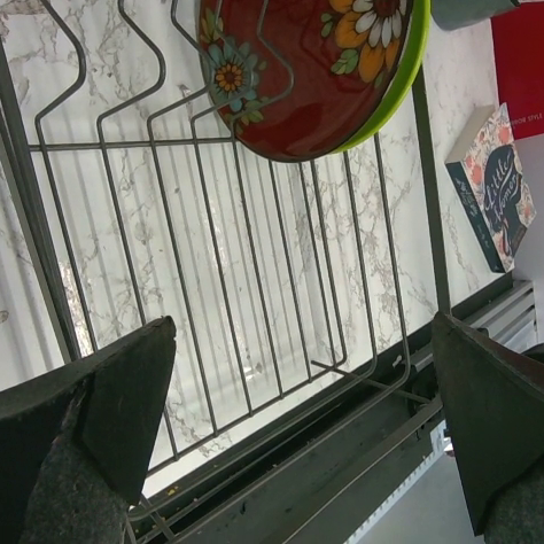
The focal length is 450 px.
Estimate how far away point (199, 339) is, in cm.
31.5
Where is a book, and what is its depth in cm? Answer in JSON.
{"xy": [482, 162], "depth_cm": 57.7}
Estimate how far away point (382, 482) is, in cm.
46.1
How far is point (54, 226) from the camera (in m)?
0.250
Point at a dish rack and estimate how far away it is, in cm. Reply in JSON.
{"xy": [154, 217], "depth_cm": 29.1}
